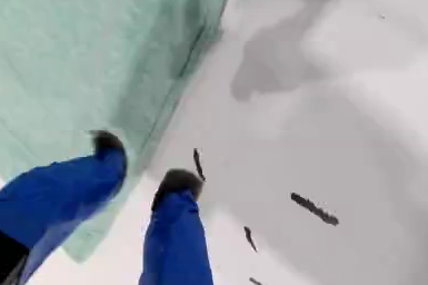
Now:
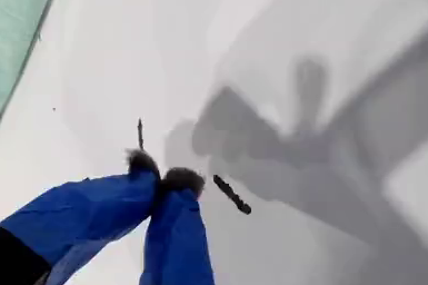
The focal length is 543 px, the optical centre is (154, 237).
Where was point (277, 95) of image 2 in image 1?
[348, 115]
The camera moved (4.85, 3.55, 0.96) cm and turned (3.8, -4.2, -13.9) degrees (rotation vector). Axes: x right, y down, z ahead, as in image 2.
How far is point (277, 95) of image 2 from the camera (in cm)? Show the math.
Match in image 1: (348, 115)
Lens distortion: small
Without the rotation = (348, 115) rotated by (-3.8, 4.2, 13.9) degrees = (412, 205)
Disparity in x = 412 − 277 = 135 px
Pixels from centre = 412 − 154 = 258 px
Depth = (focal length × move right − pixels from centre × move ahead) ÷ disparity = (543 × 4.85 − 258 × 0.96) ÷ 135 = (2633.55 − 247.68) ÷ 135 = 2385.87 ÷ 135 = 17.7 cm
